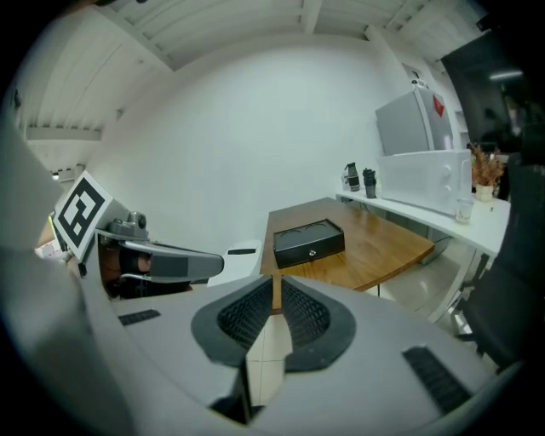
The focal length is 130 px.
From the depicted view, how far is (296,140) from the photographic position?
1038 mm

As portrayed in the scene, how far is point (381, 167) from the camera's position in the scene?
583 millimetres

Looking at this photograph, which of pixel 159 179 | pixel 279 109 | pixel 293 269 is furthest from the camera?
pixel 159 179

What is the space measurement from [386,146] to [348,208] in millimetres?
840

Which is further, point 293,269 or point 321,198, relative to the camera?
point 321,198

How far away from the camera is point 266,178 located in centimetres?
113.0

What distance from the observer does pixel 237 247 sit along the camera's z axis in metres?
1.136

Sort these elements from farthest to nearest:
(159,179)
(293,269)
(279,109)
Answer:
(159,179), (279,109), (293,269)

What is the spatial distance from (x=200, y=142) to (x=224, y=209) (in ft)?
2.318

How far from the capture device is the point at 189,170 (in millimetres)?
1115

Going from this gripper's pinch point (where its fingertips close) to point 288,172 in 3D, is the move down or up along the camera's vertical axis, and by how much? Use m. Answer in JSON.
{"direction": "up", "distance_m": 0.426}

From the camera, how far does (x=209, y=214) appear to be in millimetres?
1222

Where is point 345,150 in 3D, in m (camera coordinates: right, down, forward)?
(0.661, -0.597, 1.041)

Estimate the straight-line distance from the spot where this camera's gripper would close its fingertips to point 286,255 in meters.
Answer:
0.308

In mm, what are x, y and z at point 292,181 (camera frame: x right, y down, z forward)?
(161, -292, 1135)

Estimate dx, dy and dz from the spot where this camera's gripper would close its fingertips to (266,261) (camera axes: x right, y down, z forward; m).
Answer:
(-0.022, 0.130, 0.364)

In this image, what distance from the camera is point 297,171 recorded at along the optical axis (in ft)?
3.641

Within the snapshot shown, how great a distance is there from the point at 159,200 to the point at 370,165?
2.317 meters

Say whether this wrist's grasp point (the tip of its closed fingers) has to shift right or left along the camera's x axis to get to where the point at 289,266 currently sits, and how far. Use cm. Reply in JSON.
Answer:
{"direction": "right", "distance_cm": 5.8}

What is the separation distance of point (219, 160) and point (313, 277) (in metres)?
1.193

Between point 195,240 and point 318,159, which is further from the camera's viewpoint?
point 195,240

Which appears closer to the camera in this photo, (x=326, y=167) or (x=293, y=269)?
(x=293, y=269)

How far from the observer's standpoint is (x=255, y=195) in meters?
1.171

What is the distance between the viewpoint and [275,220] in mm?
936

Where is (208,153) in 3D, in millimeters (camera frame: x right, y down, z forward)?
(-631, -573, 1073)

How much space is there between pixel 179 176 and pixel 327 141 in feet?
4.921

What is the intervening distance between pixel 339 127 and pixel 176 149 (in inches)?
64.06
